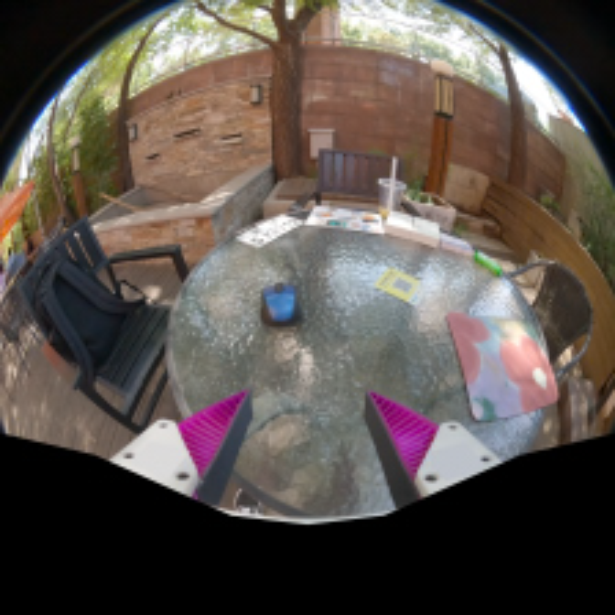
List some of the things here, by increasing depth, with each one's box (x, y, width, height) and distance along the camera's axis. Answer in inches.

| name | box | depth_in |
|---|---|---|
| blue computer mouse | [261, 283, 38, 44] | 13.7 |
| yellow sticky note | [376, 269, 44, 33] | 17.2 |
| green marker | [475, 250, 27, 27] | 19.1 |
| white box | [384, 211, 55, 36] | 22.4 |
| white paper sheet | [236, 214, 69, 33] | 23.9 |
| clear plastic cup | [379, 178, 27, 42] | 26.1 |
| white paper sheet | [305, 206, 79, 27] | 26.2 |
| black outdoor armchair | [291, 148, 102, 63] | 45.2 |
| white box | [308, 129, 27, 30] | 100.7 |

